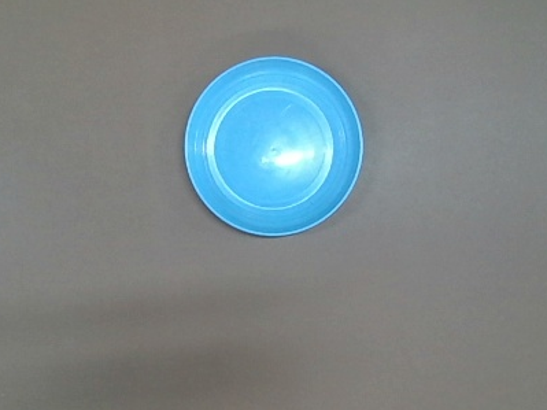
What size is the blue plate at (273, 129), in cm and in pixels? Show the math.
Actual size ≈ 19.7 cm
Edge pixels: (210, 209), (336, 83)
Size in the image = √((336 − 210)² + (209 − 83)²) = 178 px
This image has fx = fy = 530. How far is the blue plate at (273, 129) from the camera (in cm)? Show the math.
Distance = focal length × actual size / size in the image = 530 × 19.7 / 178 = 58.7 cm
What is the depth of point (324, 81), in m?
0.585
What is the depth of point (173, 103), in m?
0.613
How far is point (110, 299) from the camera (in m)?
0.628
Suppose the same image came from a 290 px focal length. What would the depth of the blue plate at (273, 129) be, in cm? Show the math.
Distance = focal length × actual size / size in the image = 290 × 19.7 / 178 = 32.1 cm
